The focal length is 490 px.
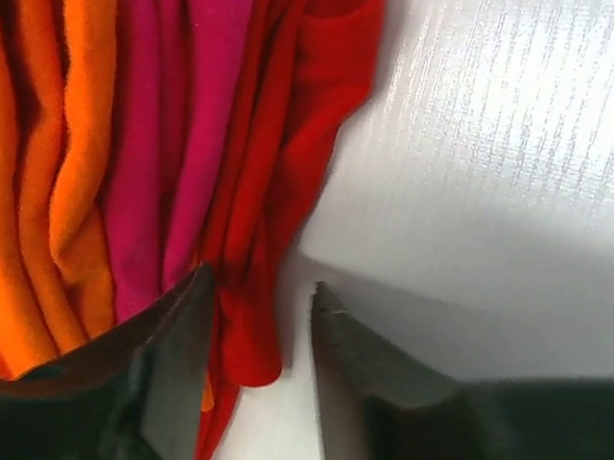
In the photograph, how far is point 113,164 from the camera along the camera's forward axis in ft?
0.388

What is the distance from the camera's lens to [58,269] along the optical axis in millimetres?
125

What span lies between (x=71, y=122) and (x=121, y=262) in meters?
0.044

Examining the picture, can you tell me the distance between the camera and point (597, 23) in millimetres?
101

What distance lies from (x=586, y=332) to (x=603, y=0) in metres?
0.069

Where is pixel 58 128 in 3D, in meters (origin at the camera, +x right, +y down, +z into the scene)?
(-0.056, -0.023, 0.106)

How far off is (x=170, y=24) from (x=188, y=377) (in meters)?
0.082

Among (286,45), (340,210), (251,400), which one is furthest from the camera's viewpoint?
(251,400)

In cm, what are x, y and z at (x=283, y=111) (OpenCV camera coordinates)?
(-0.6, -3.2, 13.3)

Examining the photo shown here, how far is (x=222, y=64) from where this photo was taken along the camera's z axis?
0.113 metres

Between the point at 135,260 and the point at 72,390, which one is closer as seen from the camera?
the point at 72,390

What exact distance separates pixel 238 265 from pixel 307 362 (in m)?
0.041

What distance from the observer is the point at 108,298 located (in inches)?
5.50

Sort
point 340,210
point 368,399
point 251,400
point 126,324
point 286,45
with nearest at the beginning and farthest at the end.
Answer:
point 368,399 → point 126,324 → point 286,45 → point 340,210 → point 251,400

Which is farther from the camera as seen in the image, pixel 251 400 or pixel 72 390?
pixel 251 400

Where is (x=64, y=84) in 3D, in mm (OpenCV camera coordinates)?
(-53, -32, 103)

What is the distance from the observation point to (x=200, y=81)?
115 mm

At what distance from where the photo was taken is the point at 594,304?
0.358 feet

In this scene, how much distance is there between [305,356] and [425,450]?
125mm

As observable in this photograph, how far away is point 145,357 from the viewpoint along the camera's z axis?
3.39 inches

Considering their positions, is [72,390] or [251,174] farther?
[251,174]

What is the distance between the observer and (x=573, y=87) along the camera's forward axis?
4.14 inches

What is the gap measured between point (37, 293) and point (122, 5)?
0.076m
